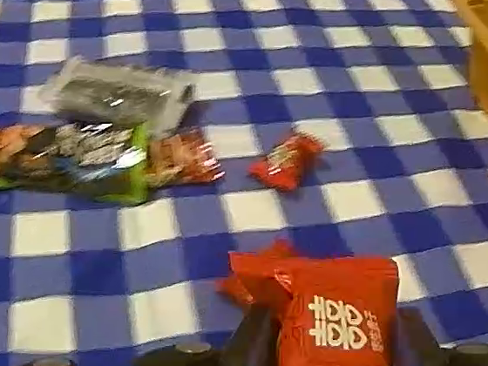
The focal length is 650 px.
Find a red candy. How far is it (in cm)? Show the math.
Position in the image: (283, 166)
Endpoints: (266, 184), (313, 138)
Size in pixels = √((313 − 266)² + (184 − 138)²) = 66 px
True size ≈ 3.6 cm
Depth = focal length × true size / size in pixels = 650 × 3.6 / 66 = 35.5 cm
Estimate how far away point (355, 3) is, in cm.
53.2
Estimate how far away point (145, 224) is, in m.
0.31
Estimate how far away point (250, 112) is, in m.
0.39
